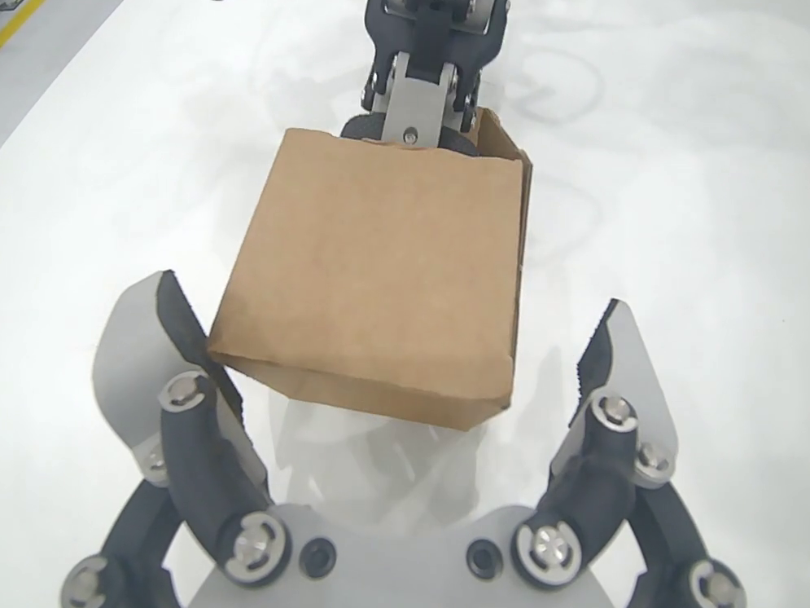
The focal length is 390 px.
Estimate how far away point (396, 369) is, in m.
0.096
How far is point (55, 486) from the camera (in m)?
0.156
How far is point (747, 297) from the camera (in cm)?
19.2
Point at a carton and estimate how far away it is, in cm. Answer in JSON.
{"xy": [381, 254], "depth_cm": 10.9}
